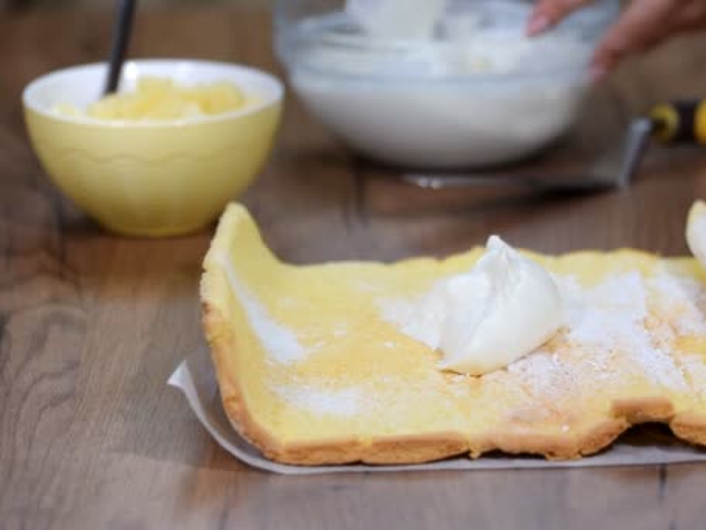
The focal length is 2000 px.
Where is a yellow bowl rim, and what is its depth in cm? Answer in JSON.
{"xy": [155, 124], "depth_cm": 108.8}
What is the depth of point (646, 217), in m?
1.176
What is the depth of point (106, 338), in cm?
99.5
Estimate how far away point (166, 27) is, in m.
1.637
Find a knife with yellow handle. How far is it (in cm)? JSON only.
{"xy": [663, 130], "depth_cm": 132.0}
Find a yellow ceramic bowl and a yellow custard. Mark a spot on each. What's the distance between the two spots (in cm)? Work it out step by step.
Yellow ceramic bowl: at (150, 149), depth ≈ 109.2 cm
Yellow custard: at (164, 101), depth ≈ 111.4 cm
Offset in the image plane ≈ 2.8 cm
Depth offset = 111.4 - 109.2 = 2.2 cm
Straight-line distance = sqrt(offset in the image plane^2 + depth offset^2) = sqrt(2.8^2 + 2.2^2) = 3.6 cm
